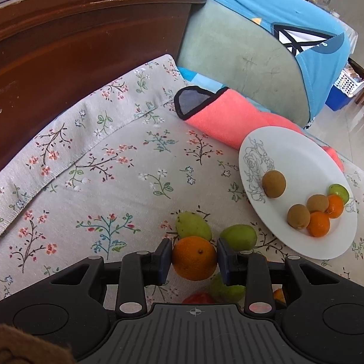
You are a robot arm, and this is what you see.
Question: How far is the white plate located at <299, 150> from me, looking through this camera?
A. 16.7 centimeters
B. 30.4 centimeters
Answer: B.

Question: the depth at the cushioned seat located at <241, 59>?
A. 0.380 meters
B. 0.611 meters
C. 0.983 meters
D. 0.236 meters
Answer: A.

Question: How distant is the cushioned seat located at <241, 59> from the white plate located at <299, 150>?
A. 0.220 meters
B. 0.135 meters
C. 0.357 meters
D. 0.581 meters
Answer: A.

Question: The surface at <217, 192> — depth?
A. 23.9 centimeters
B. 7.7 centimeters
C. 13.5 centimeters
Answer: A.

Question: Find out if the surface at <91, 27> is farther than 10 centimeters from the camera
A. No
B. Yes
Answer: B.

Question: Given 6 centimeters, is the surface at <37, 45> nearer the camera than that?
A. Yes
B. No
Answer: B.

